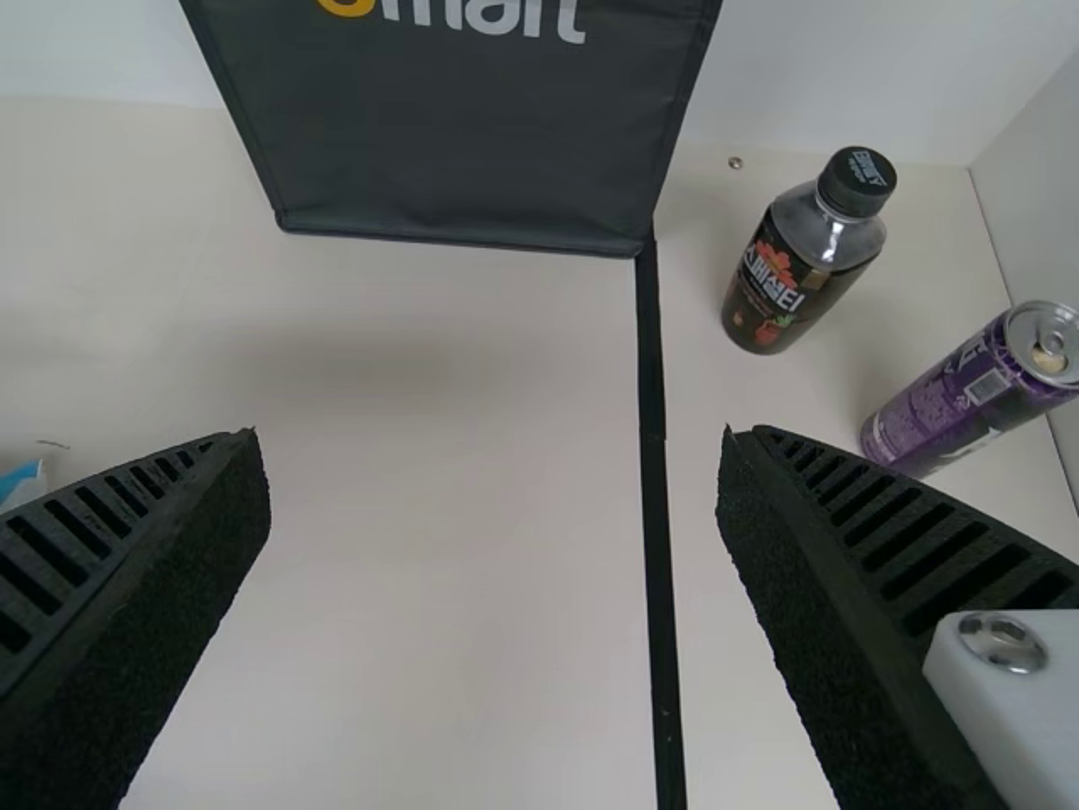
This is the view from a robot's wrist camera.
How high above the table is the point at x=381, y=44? 173 mm
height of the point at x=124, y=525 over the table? 346 mm
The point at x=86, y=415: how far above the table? 0 mm
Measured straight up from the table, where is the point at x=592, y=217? 40 mm
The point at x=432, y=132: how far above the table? 110 mm
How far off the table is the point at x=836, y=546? 356 mm
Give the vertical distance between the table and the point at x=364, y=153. 86 mm
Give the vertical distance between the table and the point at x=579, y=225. 29 mm
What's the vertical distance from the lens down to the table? 433 mm
